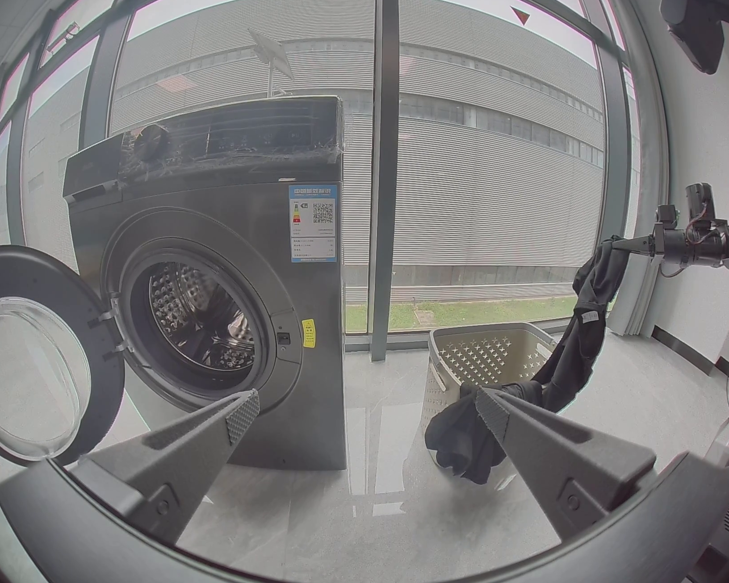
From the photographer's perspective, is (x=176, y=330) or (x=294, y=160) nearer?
(x=294, y=160)

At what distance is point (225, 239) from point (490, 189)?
1.085 m

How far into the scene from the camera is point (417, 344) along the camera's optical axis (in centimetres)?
112.6

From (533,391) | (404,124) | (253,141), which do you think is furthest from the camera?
(404,124)

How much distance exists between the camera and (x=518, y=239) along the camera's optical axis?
1.043 metres

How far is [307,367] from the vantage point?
40.4 cm

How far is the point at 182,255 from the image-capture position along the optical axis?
31.2cm

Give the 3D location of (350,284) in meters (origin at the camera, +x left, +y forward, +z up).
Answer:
(0.061, 1.038, 0.029)

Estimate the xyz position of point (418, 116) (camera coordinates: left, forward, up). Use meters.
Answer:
(-0.226, 0.791, 0.717)

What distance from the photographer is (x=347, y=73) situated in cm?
70.3

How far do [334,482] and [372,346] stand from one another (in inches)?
22.64

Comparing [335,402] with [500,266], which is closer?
[335,402]

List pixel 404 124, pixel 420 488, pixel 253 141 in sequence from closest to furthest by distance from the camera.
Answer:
pixel 253 141, pixel 420 488, pixel 404 124

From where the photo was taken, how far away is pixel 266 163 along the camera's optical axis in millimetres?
268

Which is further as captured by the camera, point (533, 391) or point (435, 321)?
point (435, 321)

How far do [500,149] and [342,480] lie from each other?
4.595 ft

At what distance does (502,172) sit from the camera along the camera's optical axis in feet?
2.987

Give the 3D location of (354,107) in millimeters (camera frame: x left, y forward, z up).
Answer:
(41, 758, 726)

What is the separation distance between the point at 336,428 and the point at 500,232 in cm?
108.6

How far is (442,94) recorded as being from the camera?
74.8cm

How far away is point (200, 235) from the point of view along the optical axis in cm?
30.6

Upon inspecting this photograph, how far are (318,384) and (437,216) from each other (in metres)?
0.851

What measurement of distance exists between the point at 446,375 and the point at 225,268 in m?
0.490
